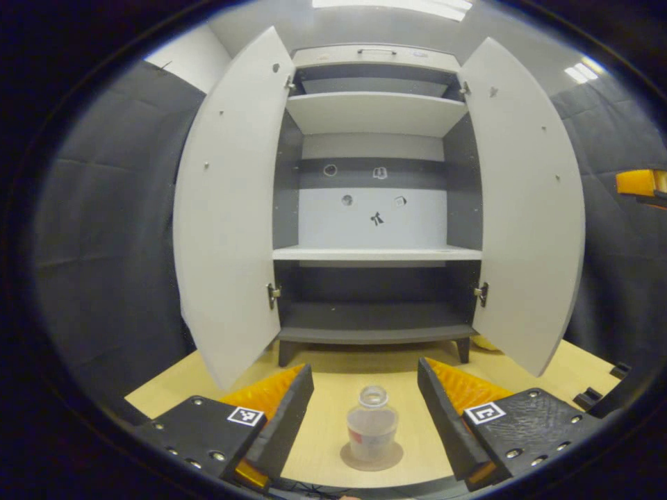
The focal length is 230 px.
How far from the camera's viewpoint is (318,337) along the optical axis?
457 mm

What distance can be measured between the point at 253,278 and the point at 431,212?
0.61 meters

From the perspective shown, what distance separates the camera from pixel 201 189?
0.25 m

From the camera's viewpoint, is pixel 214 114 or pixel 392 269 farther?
pixel 392 269

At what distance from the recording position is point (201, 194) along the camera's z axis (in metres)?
0.26

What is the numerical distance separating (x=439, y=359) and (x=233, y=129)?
0.76 meters

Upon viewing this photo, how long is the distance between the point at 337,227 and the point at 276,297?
1.155ft

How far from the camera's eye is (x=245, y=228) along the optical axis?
0.38 metres

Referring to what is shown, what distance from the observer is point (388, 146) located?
68.2 cm

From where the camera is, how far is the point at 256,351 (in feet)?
1.24

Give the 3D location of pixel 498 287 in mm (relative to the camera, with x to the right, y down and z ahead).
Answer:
(332, 87, 354)

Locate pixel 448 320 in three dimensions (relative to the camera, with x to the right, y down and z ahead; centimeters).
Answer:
(29.3, 20.9, 49.1)

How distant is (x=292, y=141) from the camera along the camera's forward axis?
23.56 inches

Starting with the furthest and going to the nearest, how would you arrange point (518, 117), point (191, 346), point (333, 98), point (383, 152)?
point (191, 346), point (383, 152), point (333, 98), point (518, 117)

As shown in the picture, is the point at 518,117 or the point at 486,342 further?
the point at 486,342

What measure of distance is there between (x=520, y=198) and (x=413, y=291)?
19.39 inches

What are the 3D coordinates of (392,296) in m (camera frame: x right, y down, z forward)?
(0.194, 0.176, 0.698)

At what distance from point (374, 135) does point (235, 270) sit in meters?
0.67

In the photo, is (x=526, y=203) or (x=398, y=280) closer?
(x=526, y=203)

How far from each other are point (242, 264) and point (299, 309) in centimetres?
30.9

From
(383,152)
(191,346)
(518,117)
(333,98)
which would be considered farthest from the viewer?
(191,346)

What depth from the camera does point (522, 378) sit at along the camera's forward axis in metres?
0.31

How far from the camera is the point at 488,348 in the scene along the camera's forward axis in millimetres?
478
